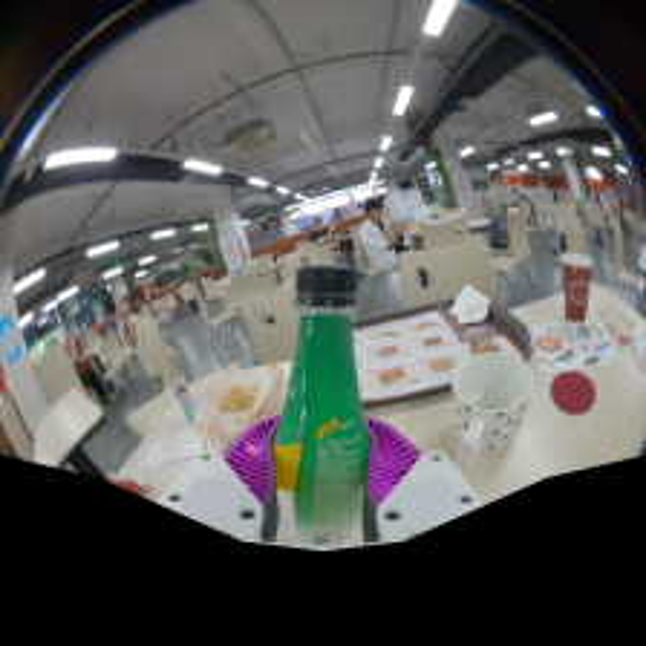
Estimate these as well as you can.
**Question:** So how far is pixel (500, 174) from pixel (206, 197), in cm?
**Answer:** 840.1 cm.

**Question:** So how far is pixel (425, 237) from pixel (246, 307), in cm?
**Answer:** 127.2 cm.

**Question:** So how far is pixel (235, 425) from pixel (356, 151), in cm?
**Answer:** 778.5 cm.

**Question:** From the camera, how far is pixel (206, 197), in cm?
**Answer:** 577.3 cm.

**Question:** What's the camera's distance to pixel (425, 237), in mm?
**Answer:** 1516 mm.

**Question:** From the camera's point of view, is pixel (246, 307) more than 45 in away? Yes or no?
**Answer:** No.

